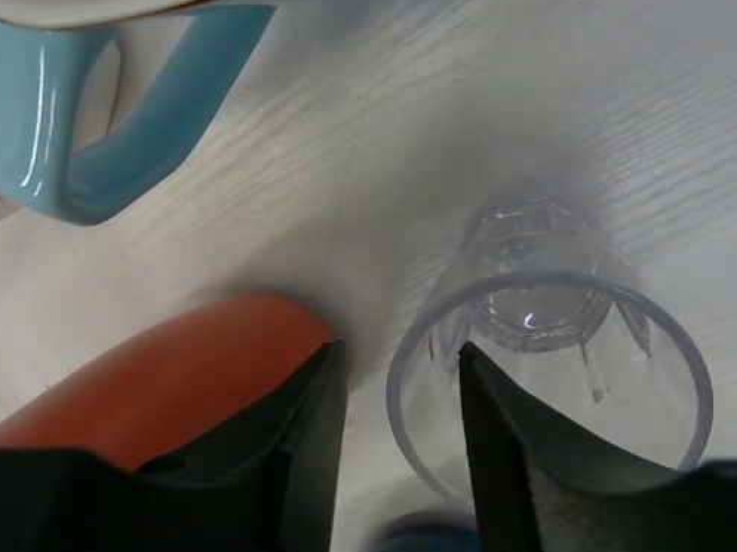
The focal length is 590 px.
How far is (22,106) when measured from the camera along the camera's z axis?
0.266 ft

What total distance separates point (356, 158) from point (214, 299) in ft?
0.249

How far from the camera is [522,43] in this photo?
0.154 meters

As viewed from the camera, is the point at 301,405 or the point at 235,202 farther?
the point at 235,202

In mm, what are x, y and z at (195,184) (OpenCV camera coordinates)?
(-57, -30, 195)

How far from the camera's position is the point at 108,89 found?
17.9cm

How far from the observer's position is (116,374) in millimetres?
138

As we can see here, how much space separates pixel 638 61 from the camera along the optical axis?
0.491 ft

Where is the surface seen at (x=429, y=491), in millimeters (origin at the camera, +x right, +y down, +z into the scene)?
(24, 85, 229)

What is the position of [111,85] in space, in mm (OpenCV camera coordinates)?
(-78, -58, 180)

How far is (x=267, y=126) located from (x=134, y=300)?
0.088m

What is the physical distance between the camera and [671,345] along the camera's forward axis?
6.91 inches

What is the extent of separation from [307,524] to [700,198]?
138mm

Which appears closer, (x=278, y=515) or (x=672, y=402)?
(x=278, y=515)

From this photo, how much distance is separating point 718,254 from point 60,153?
169 mm

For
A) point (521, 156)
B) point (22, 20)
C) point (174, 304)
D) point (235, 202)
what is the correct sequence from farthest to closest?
point (174, 304) → point (235, 202) → point (521, 156) → point (22, 20)

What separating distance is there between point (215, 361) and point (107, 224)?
3.51 inches

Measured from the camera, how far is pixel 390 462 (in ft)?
0.745

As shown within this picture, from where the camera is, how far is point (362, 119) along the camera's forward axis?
17.4 centimetres

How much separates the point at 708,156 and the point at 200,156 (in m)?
0.153

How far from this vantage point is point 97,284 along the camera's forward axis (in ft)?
0.729

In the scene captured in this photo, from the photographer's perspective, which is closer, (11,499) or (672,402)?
(11,499)

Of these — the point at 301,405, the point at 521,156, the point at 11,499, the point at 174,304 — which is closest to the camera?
the point at 11,499
